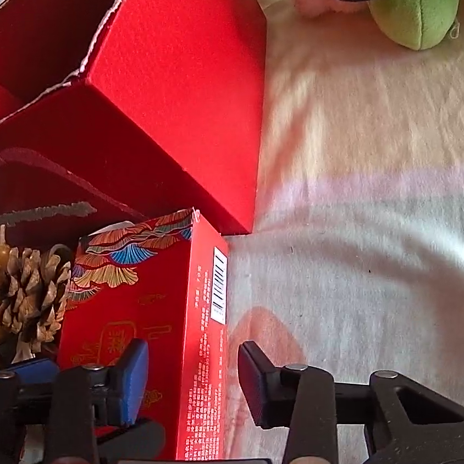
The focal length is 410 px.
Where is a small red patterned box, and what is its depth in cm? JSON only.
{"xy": [169, 307], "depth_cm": 17.6}
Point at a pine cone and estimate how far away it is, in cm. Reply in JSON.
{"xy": [29, 297], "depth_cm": 21.6}
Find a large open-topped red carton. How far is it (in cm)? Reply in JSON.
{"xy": [104, 99], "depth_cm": 13.1}
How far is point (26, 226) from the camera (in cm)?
24.7
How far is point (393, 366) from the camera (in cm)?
15.5
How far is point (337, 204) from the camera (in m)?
0.200
